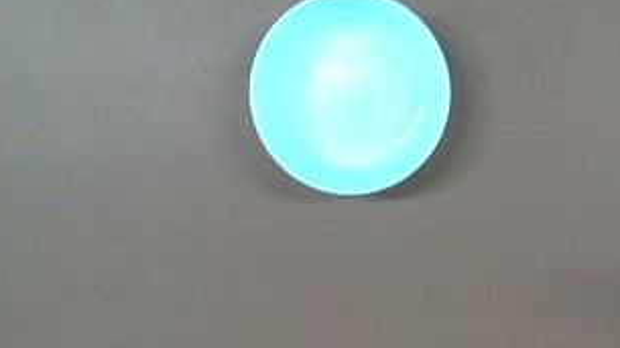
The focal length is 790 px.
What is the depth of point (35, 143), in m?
0.521
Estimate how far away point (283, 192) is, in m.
0.520
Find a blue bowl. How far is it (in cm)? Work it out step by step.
Position in the image: (348, 92)
Edges: (249, 93), (452, 93)
Size in pixels = 452 − 249 = 203 px
True size ≈ 12.2 cm
Distance from the camera = focal length × true size / size in pixels = 790 × 12.2 / 203 = 47.5 cm
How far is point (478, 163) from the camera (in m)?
0.513
